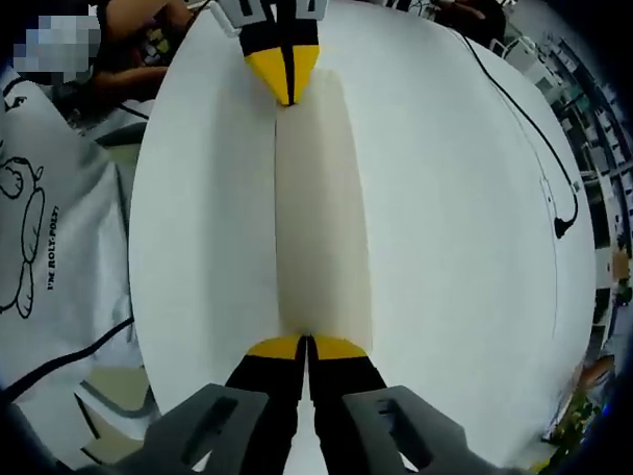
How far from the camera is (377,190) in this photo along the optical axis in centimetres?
17.1

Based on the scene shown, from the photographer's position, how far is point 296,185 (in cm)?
14.1

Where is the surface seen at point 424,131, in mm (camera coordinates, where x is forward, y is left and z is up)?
(189, -113, 109)

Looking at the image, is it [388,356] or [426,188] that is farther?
[426,188]

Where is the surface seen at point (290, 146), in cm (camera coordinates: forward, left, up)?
(14.4, 1.8, 6.4)

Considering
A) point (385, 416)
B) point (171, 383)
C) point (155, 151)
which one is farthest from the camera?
point (155, 151)

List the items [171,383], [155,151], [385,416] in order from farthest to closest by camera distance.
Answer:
[155,151] → [171,383] → [385,416]

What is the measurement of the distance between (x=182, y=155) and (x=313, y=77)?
0.135 m

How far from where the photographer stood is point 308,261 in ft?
0.448

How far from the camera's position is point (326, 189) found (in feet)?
0.472

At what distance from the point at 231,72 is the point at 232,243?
0.192 m

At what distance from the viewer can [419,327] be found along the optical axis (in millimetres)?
156

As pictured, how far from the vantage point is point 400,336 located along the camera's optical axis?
0.501 ft

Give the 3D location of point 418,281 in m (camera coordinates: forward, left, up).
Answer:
(0.162, -0.082, -0.036)

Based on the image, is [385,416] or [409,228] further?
[409,228]

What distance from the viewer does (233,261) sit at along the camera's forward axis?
149mm

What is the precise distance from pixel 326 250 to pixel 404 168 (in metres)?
0.107

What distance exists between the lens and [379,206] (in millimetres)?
168

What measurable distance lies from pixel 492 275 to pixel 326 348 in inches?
7.77

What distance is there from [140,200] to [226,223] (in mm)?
93

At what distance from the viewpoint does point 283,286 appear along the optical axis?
0.136 m

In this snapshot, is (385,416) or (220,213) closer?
(385,416)

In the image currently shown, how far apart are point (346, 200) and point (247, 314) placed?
0.106m
